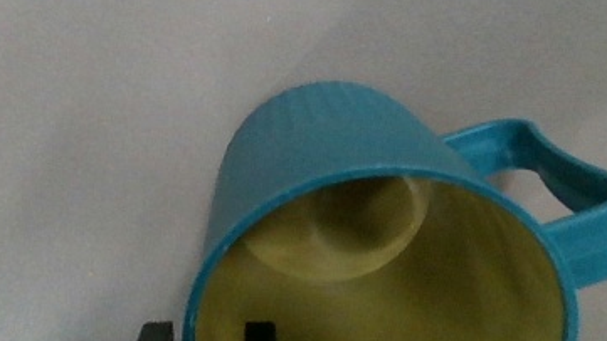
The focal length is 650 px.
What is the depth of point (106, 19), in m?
0.20
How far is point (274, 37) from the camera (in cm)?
20.6
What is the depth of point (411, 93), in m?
0.21
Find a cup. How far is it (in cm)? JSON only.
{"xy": [463, 308], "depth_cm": 17.1}
